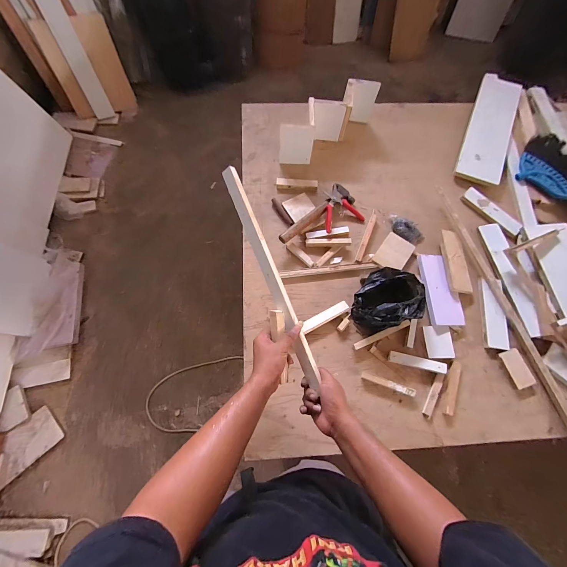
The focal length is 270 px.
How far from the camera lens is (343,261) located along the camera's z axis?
0.841 metres

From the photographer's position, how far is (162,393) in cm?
134.4

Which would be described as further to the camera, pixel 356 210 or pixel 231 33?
pixel 231 33

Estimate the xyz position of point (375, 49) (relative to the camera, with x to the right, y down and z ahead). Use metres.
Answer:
(0.720, -1.821, 2.131)

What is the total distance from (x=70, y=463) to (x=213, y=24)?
256.1 centimetres

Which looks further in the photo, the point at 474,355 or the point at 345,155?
the point at 345,155

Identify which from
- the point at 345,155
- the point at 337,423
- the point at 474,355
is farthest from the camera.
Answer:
the point at 345,155

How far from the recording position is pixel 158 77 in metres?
1.849

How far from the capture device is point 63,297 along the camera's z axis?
135.1 centimetres

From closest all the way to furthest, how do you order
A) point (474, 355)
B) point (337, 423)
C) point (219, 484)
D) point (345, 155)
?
point (219, 484), point (337, 423), point (474, 355), point (345, 155)

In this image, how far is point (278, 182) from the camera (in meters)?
0.918

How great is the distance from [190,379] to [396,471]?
1.168 metres

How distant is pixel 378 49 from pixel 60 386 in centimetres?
303.3

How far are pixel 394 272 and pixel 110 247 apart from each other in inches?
60.72

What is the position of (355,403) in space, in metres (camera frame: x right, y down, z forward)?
(0.188, 0.312, 0.714)

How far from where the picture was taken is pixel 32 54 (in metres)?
1.500

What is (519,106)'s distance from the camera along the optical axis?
1.044 meters

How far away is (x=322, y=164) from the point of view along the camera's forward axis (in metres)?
0.952

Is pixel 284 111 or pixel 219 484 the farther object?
pixel 284 111

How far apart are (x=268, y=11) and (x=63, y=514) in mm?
2895

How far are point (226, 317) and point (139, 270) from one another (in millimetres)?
577

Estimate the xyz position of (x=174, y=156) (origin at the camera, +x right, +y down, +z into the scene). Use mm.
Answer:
(-732, -859, 1844)

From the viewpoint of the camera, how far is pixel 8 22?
1399 mm
